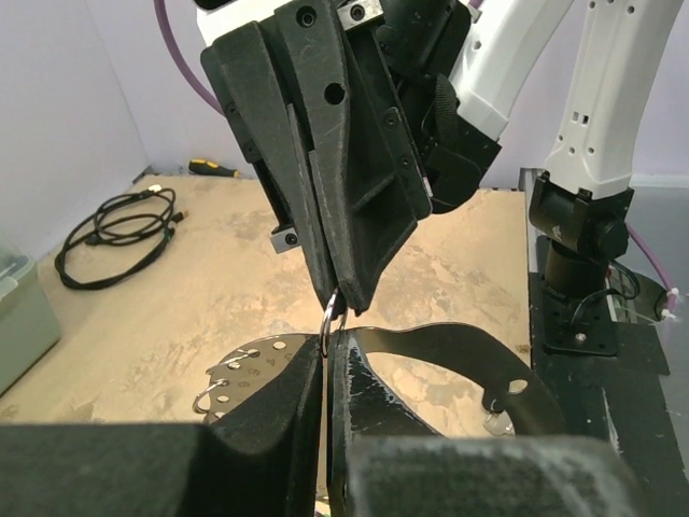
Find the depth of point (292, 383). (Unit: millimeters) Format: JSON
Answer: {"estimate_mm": 99}
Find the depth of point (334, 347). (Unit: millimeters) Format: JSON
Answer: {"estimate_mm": 134}
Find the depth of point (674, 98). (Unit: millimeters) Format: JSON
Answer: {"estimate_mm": 630}
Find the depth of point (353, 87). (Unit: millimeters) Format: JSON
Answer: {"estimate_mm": 183}
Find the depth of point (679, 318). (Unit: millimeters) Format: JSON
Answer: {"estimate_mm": 475}
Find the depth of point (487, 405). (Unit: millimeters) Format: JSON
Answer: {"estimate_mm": 424}
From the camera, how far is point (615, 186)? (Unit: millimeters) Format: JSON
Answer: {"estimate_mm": 405}
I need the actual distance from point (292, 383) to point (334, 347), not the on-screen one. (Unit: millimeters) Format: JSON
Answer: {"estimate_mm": 37}
